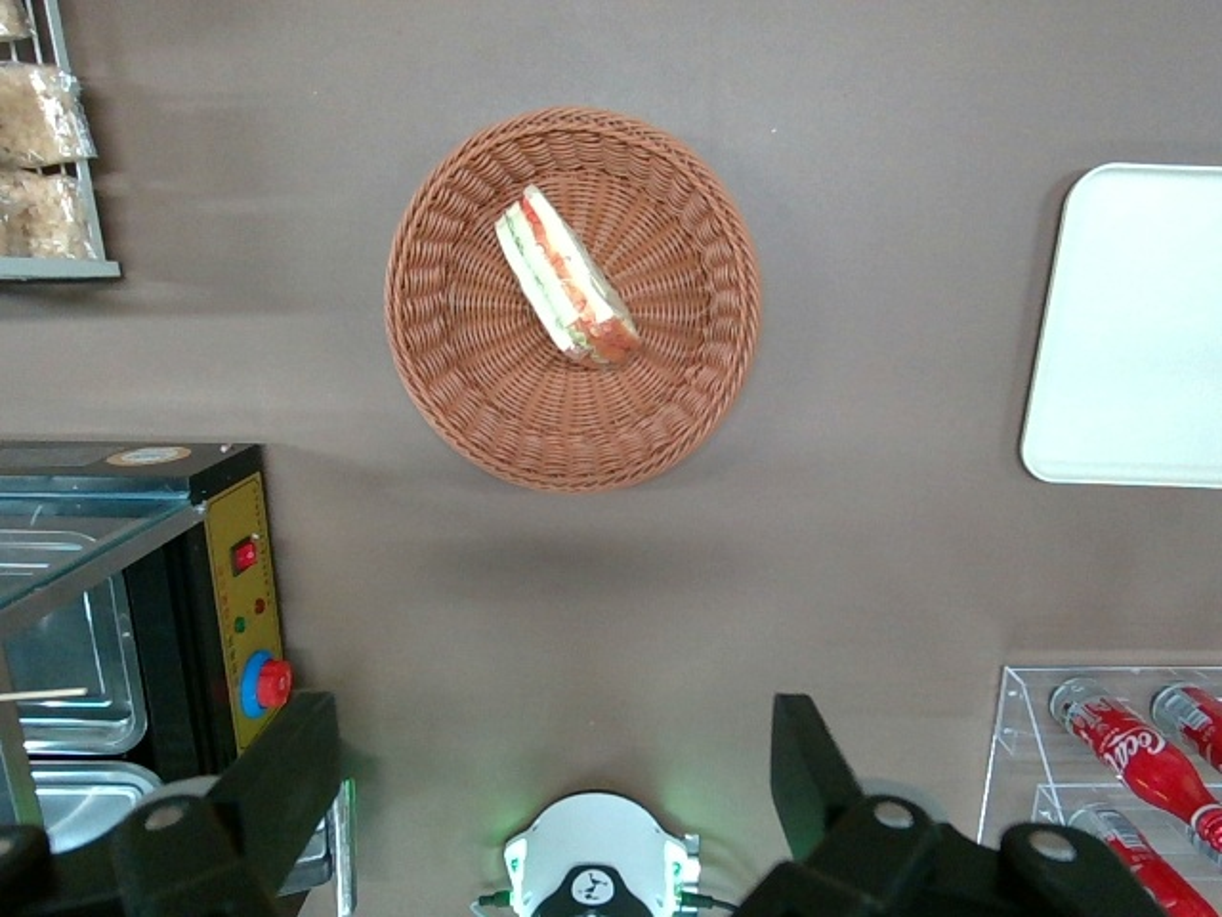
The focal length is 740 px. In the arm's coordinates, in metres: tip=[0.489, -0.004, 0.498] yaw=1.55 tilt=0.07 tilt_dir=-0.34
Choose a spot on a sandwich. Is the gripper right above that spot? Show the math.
Sandwich: at (579, 306)
Spot straight below the gripper: (610, 399)
Error right in the picture ≈ -0.018 m
Error up in the picture ≈ 0.080 m
Picture right, in the arm's axes = (cos(yaw), sin(yaw)) = (cos(1.55), sin(1.55)) = (0.021, 1.000)
Picture up, in the arm's axes = (-sin(yaw), cos(yaw)) = (-1.000, 0.021)
Move = error right × picture right + error up × picture up = -0.018 × (0.021, 1.000) + 0.080 × (-1.000, 0.021) = (-0.080, -0.016) m
Goal = tip + move = (0.489, -0.004) + (-0.080, -0.016) = (0.409, -0.020) m
Distance to move = √((-0.080)² + (-0.016)²) = 0.082 m
Lined up (within 0.02 m)? 0.082 ≥ 0.02, so no
